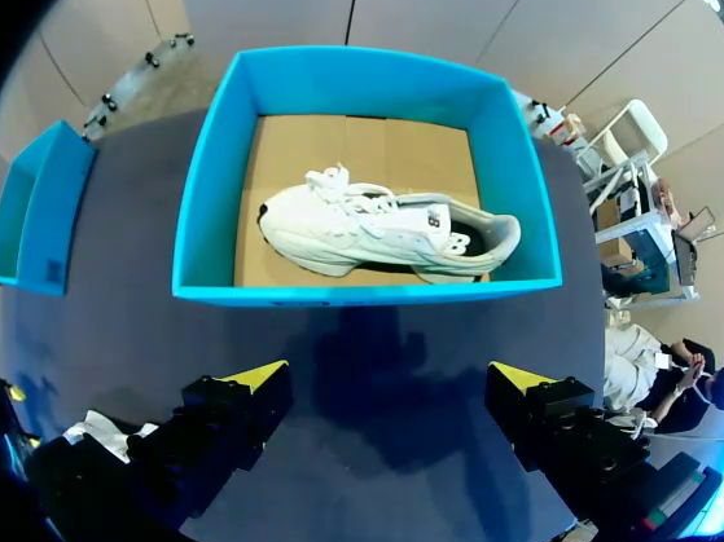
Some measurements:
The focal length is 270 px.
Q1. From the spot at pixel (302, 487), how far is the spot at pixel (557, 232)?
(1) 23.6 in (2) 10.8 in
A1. 1

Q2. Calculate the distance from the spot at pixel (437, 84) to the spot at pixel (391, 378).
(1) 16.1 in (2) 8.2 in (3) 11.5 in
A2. 1

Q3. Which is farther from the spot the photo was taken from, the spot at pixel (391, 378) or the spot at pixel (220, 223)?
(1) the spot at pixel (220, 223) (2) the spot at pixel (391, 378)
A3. 2

